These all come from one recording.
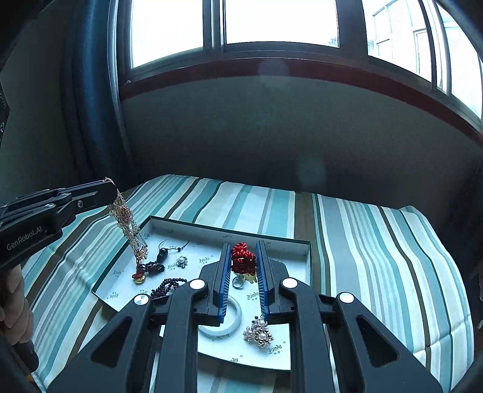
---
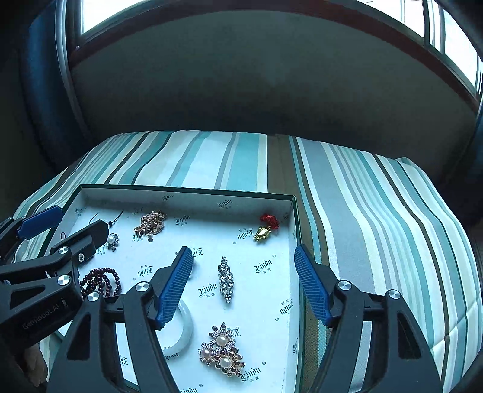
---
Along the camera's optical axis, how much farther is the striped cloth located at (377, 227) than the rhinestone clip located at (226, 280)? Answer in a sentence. Relative to the camera, the striped cloth located at (377, 227) is deeper than the rhinestone clip located at (226, 280) by 4.5 centimetres.
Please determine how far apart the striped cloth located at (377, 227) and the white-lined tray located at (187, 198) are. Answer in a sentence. The striped cloth located at (377, 227) and the white-lined tray located at (187, 198) sit about 25.5 centimetres from each other.
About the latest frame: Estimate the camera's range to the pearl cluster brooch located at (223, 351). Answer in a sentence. The estimated depth of the pearl cluster brooch located at (223, 351) from the camera is 10.8 centimetres.
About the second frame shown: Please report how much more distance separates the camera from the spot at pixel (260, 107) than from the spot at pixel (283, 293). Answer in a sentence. The camera's distance to the spot at pixel (260, 107) is greater than its distance to the spot at pixel (283, 293) by 38.6 centimetres.
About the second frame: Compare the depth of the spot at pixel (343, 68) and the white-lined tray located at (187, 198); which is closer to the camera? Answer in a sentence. Looking at the spot at pixel (343, 68) and the white-lined tray located at (187, 198), what sits nearer the lens is the white-lined tray located at (187, 198).
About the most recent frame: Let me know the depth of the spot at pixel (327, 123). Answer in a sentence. In camera coordinates, the spot at pixel (327, 123) has a depth of 55.0 centimetres.
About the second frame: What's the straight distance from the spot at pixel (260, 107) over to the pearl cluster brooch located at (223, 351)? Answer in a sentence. The spot at pixel (260, 107) and the pearl cluster brooch located at (223, 351) are 61.2 centimetres apart.
